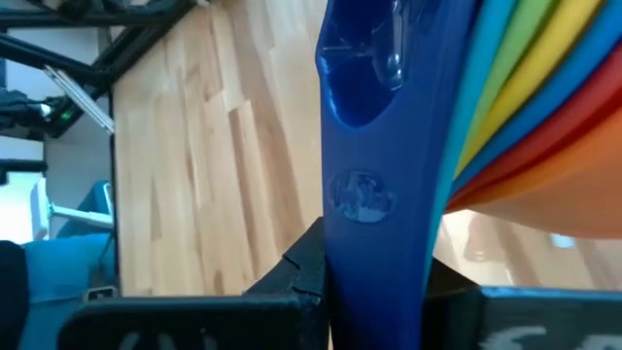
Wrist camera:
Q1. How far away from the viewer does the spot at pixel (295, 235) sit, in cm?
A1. The spot at pixel (295, 235) sits about 35.0 cm away.

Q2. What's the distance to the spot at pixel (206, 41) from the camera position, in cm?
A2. Its depth is about 49.0 cm.

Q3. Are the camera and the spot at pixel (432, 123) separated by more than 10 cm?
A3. No

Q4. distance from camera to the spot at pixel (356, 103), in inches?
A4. It's roughly 2.6 in from the lens.

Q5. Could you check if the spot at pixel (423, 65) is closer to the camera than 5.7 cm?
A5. Yes

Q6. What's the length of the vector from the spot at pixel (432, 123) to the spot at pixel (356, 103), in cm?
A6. Looks like 2.7 cm.

